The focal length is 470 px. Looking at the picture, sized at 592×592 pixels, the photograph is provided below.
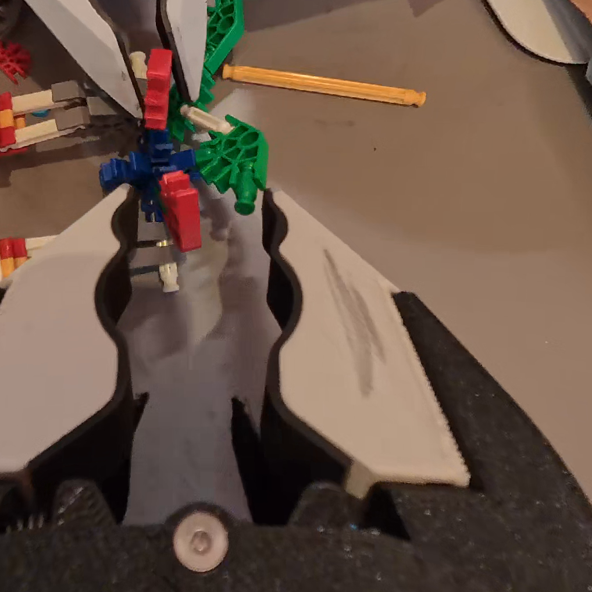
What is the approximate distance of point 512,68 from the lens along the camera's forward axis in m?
0.224

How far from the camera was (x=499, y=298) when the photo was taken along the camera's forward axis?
19.7 cm

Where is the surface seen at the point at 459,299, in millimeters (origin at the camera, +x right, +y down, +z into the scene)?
(57, -1, 193)

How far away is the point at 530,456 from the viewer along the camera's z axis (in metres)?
0.075

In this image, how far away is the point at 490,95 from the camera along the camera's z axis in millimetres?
218

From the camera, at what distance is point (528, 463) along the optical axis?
7.5 centimetres

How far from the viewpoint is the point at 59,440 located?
63 millimetres

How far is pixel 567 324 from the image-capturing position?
0.200 metres

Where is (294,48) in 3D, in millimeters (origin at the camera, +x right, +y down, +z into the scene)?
(-3, -113, 204)

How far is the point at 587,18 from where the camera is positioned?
216 mm

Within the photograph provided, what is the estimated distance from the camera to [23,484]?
2.31 inches

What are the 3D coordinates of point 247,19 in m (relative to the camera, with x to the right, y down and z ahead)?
(-0.024, -0.129, 0.202)
